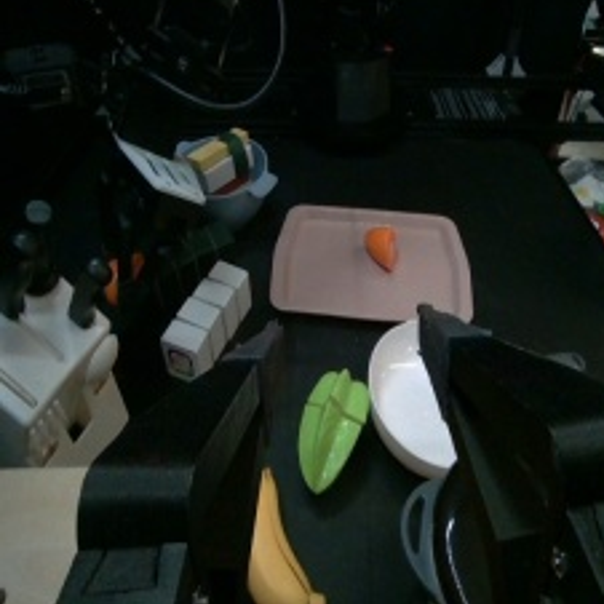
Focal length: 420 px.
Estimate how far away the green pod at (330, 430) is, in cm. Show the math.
Physical span ≈ 4.4 cm
Edges: (304, 417), (354, 443)
Span in pixels = √((354 − 304)² + (443 − 417)²) = 56 px
Distance = focal length × physical span ÷ span in pixels = 420 × 4.4 ÷ 56 = 33.0 cm
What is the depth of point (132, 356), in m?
0.42
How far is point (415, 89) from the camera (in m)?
0.86
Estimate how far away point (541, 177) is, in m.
0.67
